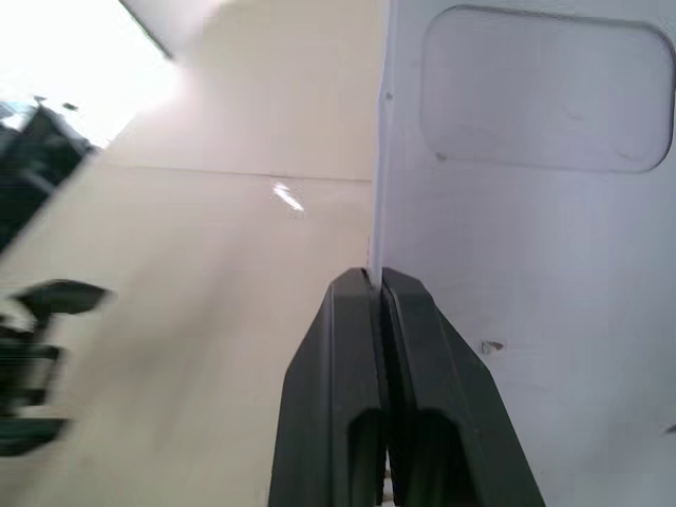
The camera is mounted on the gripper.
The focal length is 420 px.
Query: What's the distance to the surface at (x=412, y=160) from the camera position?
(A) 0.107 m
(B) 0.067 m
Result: A
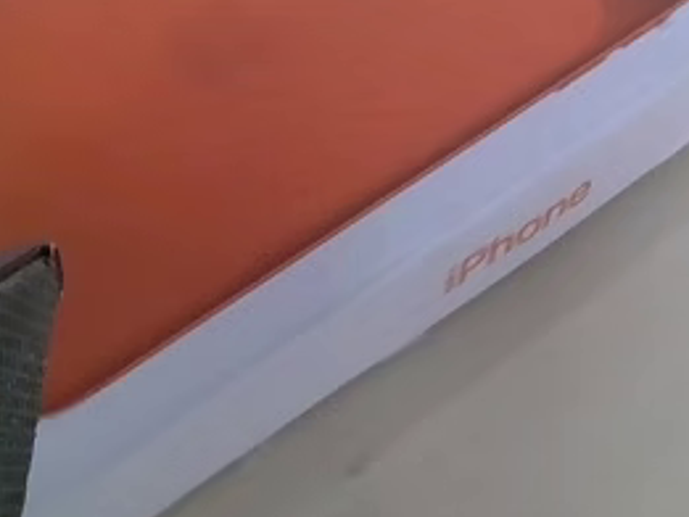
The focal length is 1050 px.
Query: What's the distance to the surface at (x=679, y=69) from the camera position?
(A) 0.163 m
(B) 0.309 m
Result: A
